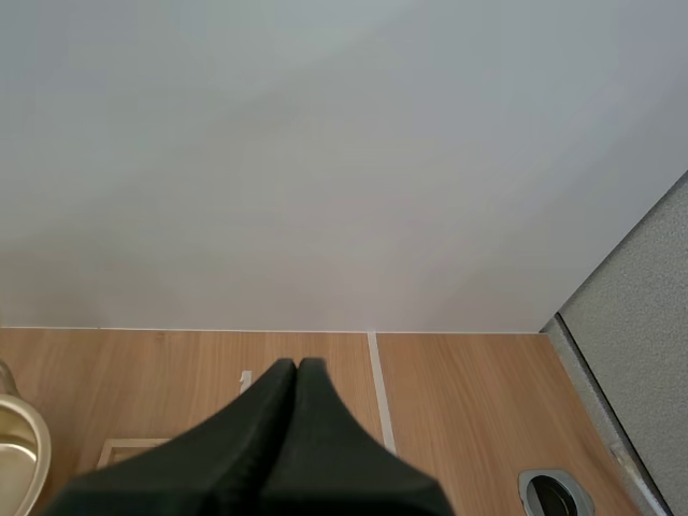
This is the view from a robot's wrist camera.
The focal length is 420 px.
Input: For this image, determine the depth of pixel (634, 352). Tell me briefly.
Output: I'd say 46.7 centimetres.
Input: distance from camera to pixel (425, 165)? Tell me briefly.
Output: Maybe 36.5 centimetres.
Input: From the camera's point of view, is pixel (635, 152) or pixel (522, 54) farther away? Tell me briefly.
Output: Pixel (635, 152), by depth.
Input: How much distance separates the camera from pixel (511, 412)? Tell me briefly.
Output: It's 52.1 centimetres away.
Input: Distance of pixel (135, 122) from the lens? Tell me briefly.
Output: 31.4 centimetres from the camera.
Input: From where this photo was taken, how far away is pixel (28, 377)? Tell me briefly.
Output: Its depth is about 46.6 centimetres.
